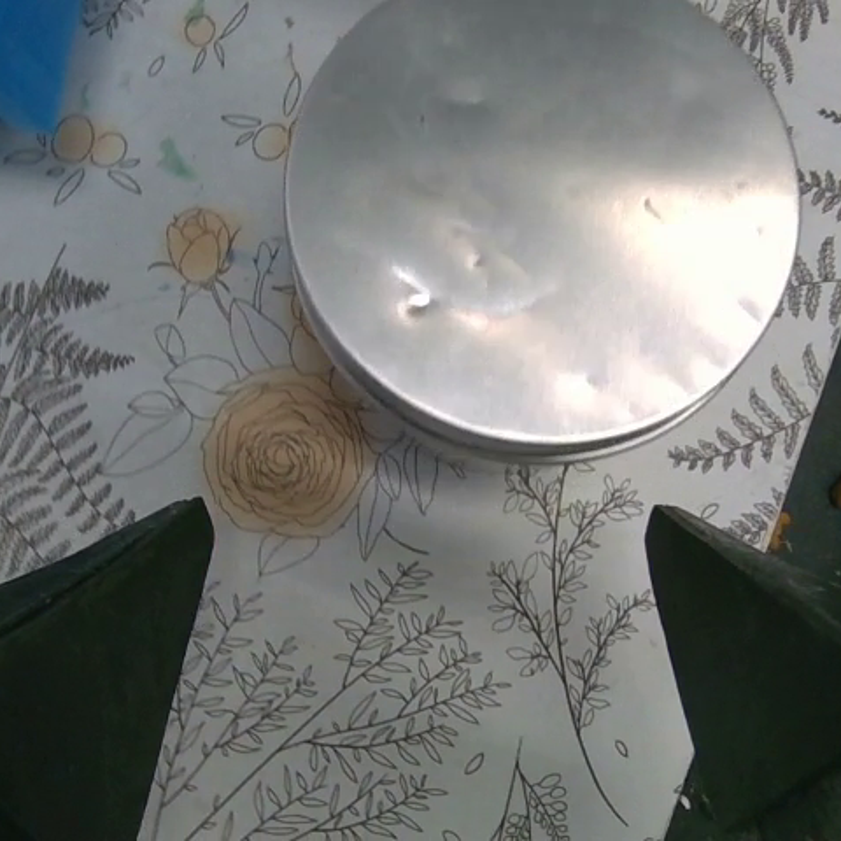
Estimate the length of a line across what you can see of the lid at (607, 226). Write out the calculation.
Physical span ~ 8.0 cm
Edges: (288, 226), (798, 226)
Span in the image = 798 - 288 = 510 px
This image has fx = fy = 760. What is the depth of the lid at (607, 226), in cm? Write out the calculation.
Depth = focal length * physical span / span in the image = 760 * 8.0 / 510 = 11.9 cm
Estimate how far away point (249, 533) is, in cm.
17.8
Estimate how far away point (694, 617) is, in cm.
12.1
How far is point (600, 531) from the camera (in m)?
0.18
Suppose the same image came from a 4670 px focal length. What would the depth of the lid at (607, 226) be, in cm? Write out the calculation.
Depth = focal length * physical span / span in the image = 4670 * 8.0 / 510 = 73.3 cm
